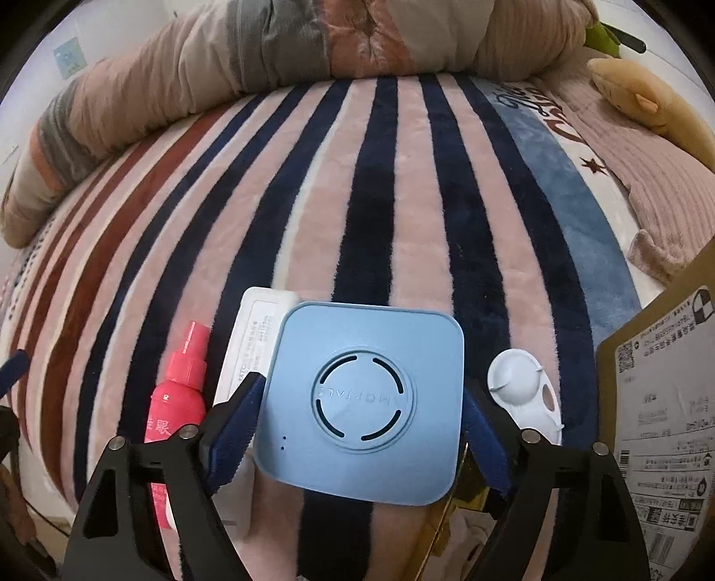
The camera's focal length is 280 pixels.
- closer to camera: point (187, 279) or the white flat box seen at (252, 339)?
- the white flat box seen at (252, 339)
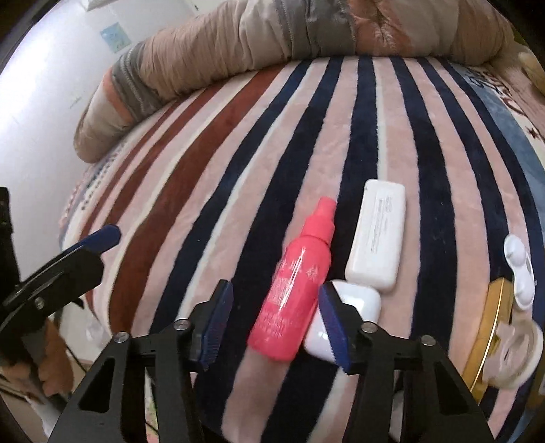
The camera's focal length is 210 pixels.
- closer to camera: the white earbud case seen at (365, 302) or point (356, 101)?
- the white earbud case seen at (365, 302)
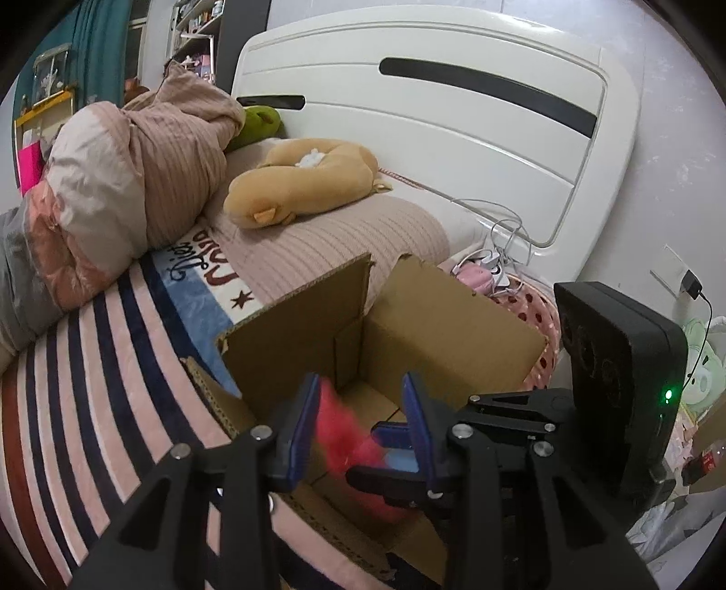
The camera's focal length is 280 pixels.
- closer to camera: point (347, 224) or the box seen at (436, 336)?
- the box seen at (436, 336)
